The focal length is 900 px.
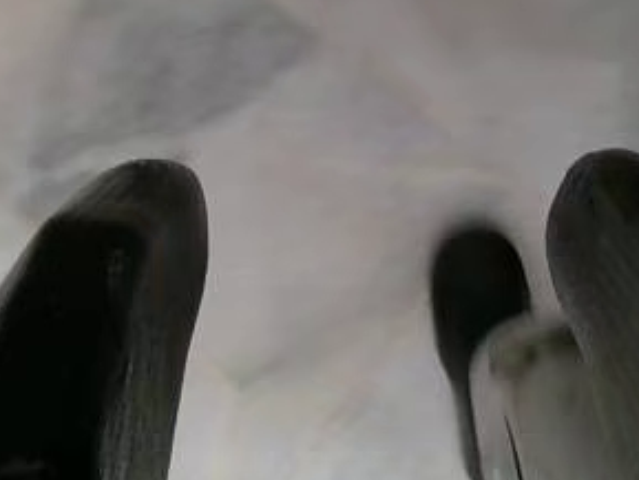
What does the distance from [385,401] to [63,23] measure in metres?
0.380

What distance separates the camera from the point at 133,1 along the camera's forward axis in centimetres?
67.5

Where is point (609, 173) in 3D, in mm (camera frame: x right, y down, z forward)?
(31, -7, 96)

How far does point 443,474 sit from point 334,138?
0.262m

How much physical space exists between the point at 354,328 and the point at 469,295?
0.318ft

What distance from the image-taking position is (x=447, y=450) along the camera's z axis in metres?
0.688

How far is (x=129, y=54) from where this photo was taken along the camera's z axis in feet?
2.229

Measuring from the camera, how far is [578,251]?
0.096m

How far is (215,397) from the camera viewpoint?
2.295 feet

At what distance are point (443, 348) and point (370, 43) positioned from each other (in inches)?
9.02

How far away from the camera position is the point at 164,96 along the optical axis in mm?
680

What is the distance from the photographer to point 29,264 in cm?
7.4

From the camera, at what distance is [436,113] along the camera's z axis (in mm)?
664

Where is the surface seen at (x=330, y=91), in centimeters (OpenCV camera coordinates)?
(0.8, -11.2, 66.9)

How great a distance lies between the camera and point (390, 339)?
683 mm

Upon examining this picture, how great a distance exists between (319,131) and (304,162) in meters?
0.026

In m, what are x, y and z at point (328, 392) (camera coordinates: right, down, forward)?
(0.006, 0.112, 0.691)

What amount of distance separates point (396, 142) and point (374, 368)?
169 millimetres
